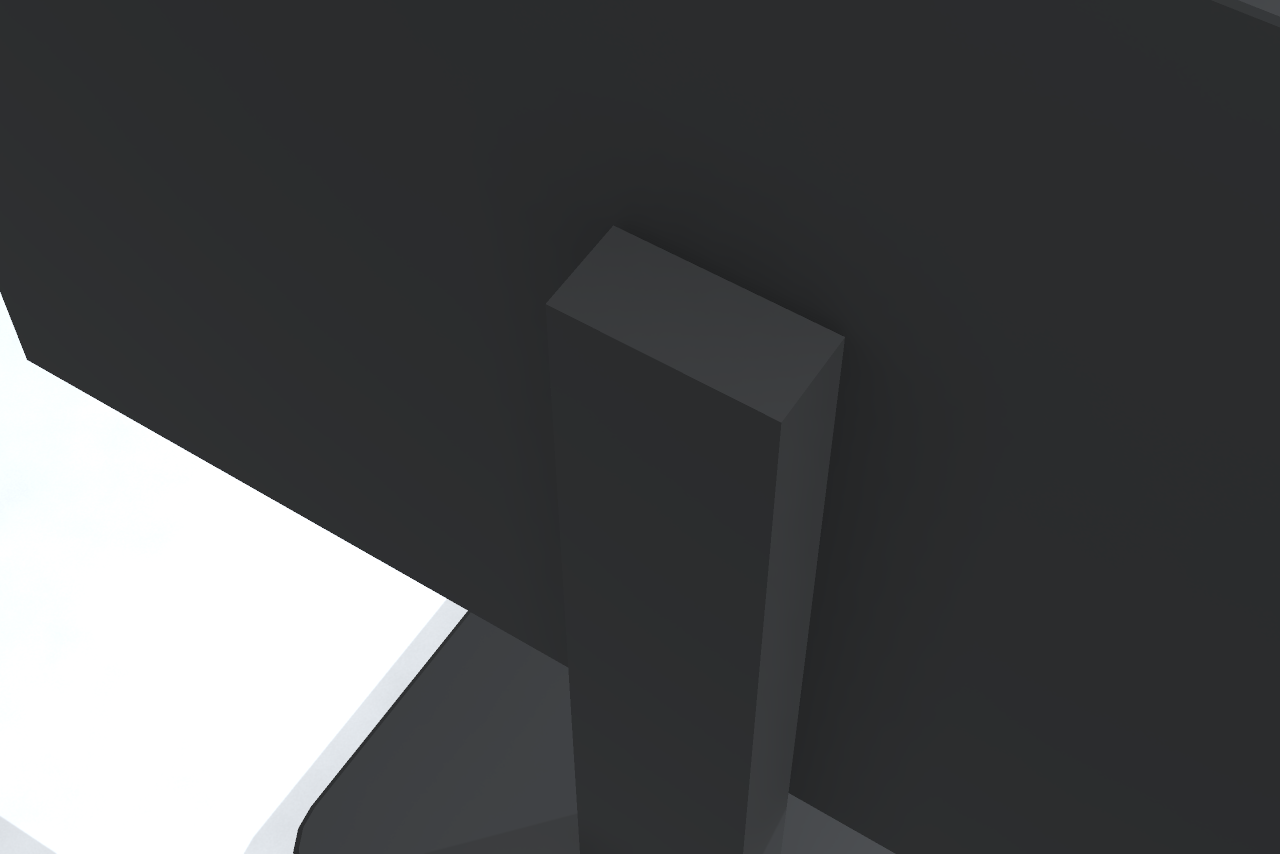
[INFO] the surface at (371, 759) or the surface at (993, 498) nearer camera: The surface at (993, 498).
[INFO] the surface at (170, 84) camera depth: 49.2 centimetres.
[INFO] depth of the surface at (535, 614): 58.9 centimetres.
[INFO] line length the surface at (371, 759) to the surface at (535, 614): 10.1 centimetres.
[INFO] the surface at (47, 207) camera depth: 57.9 centimetres.
